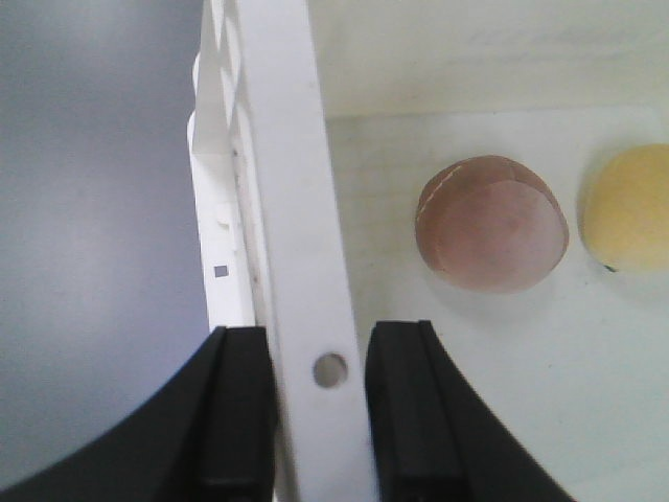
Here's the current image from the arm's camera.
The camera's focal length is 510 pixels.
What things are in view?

Two gripper fingers, a pale container or drawer with a white edge, a pinkish-brown rounded object, a yellow rounded object and a grey-blue surface are in view.

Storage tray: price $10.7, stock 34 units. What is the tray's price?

The storage tray's price is $10.7.

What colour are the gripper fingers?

Black

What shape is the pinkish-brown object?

It is roundish.

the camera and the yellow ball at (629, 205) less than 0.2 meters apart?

No

